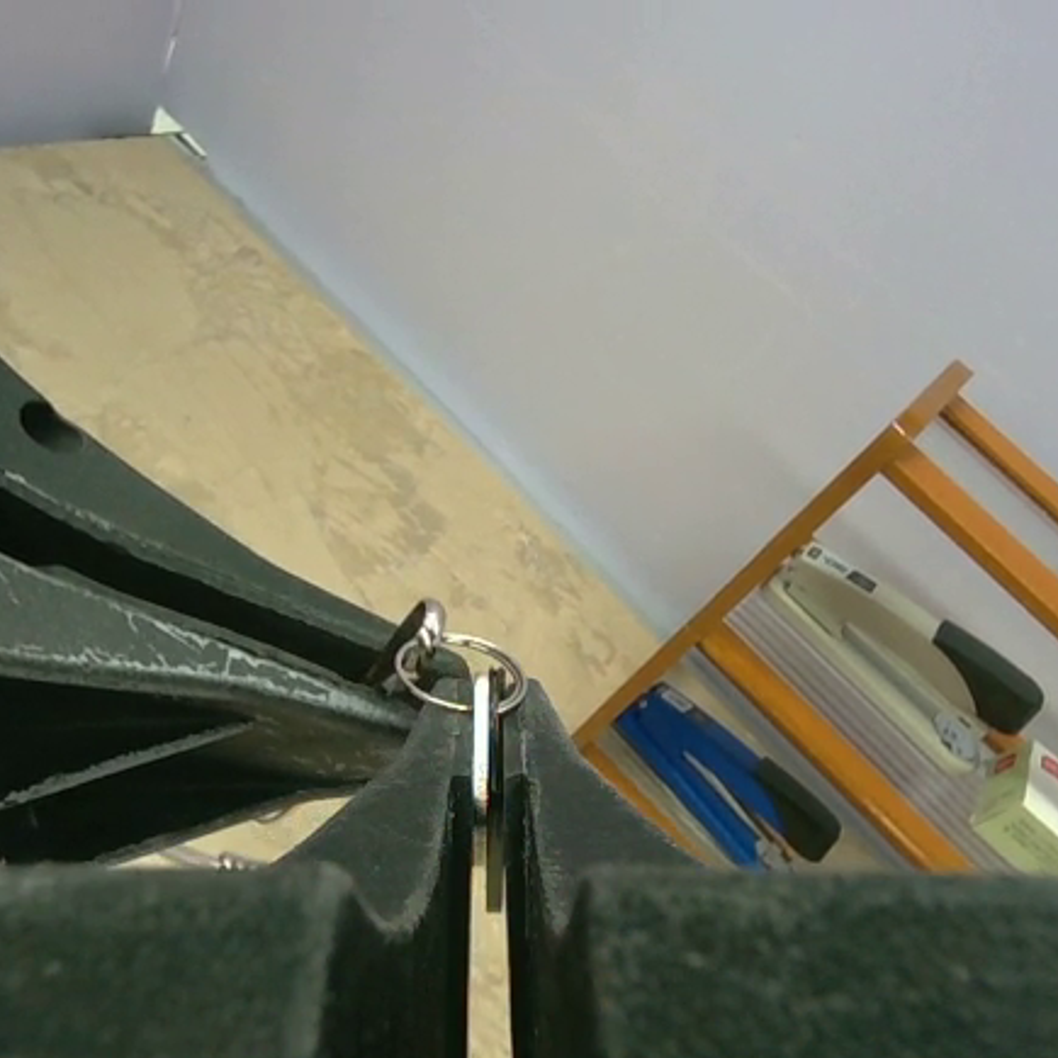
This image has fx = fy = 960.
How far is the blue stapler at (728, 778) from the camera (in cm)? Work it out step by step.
True span ≈ 5.7 cm
Endpoints: (694, 816), (753, 751)
Span in the image = sqrt((753 - 694)^2 + (816 - 751)^2) = 88 px
Distance = focal length * true span / span in the image = 960 * 5.7 / 88 = 62.2 cm
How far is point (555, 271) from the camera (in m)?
0.689
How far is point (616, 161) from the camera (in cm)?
63.3
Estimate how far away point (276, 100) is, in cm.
77.5
